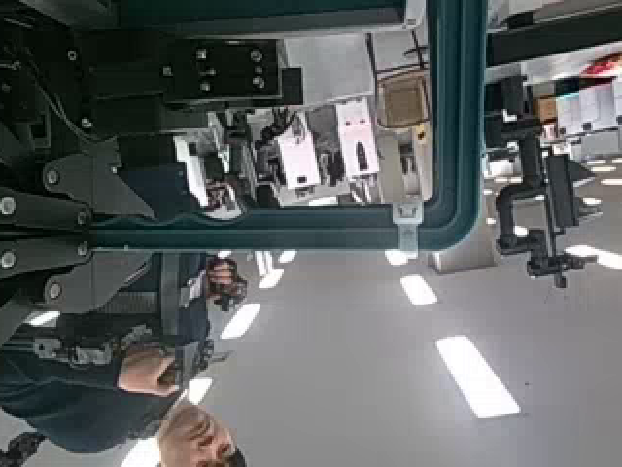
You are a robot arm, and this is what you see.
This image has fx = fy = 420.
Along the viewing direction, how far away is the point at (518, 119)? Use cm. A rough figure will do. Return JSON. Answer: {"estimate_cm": 160}
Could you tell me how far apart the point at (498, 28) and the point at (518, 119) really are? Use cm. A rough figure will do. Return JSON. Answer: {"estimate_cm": 40}
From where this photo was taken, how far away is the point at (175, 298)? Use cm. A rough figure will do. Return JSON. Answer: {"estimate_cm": 108}
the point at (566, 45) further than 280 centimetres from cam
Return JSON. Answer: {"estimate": false}
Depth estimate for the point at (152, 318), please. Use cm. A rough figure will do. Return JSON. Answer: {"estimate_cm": 107}
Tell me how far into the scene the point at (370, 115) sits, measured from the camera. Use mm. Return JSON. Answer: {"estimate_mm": 5999}
